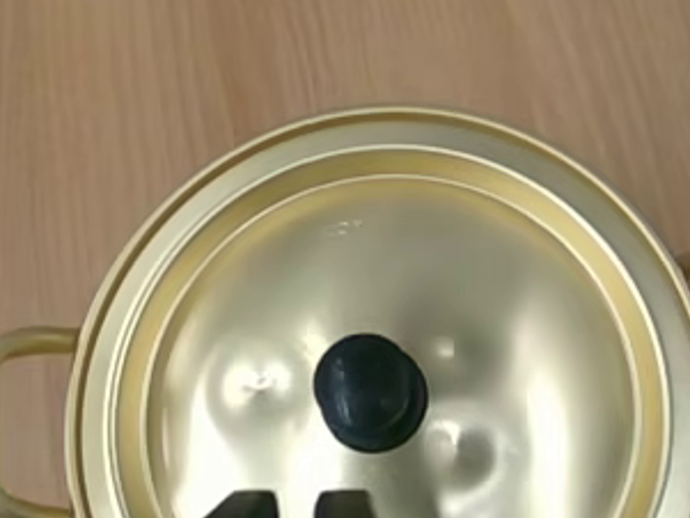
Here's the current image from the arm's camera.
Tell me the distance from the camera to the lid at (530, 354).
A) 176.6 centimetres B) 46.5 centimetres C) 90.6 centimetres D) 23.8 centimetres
D

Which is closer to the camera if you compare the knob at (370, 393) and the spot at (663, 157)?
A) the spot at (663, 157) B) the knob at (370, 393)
B

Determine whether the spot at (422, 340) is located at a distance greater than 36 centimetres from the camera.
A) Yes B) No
B

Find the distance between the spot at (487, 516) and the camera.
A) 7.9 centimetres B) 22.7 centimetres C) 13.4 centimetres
B

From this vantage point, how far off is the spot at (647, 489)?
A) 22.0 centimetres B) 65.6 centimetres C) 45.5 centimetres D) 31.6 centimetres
A

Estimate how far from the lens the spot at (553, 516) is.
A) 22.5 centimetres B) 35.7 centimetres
A

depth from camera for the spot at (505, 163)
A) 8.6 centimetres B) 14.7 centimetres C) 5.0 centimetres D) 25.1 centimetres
D

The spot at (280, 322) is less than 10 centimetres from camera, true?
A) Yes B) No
B

